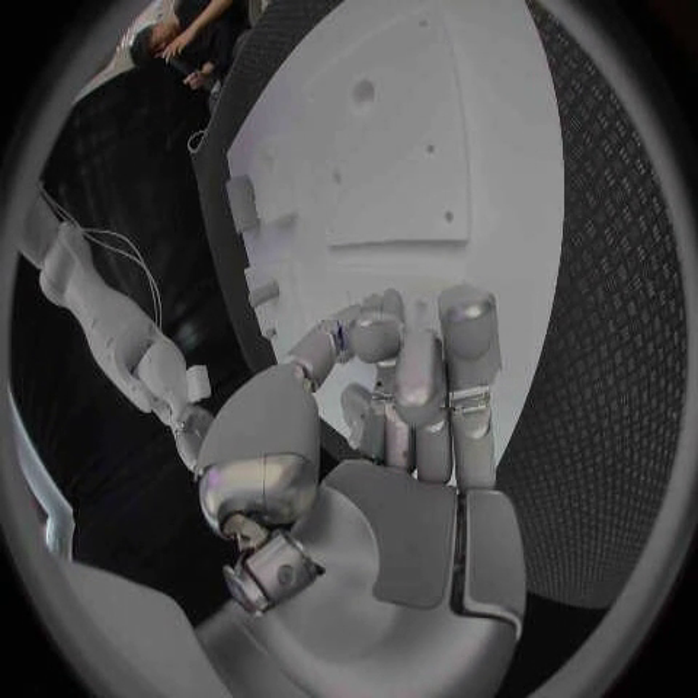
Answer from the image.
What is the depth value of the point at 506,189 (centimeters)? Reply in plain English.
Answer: In camera coordinates, the point at 506,189 has a depth of 6.8 centimeters.
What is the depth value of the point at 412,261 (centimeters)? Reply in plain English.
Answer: In camera coordinates, the point at 412,261 has a depth of 12.0 centimeters.
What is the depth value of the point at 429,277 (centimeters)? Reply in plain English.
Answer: In camera coordinates, the point at 429,277 has a depth of 11.1 centimeters.
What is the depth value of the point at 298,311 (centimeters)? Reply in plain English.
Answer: In camera coordinates, the point at 298,311 has a depth of 22.7 centimeters.
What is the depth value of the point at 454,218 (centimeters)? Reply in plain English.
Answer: In camera coordinates, the point at 454,218 has a depth of 8.7 centimeters.
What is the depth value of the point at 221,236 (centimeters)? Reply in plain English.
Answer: In camera coordinates, the point at 221,236 has a depth of 35.6 centimeters.
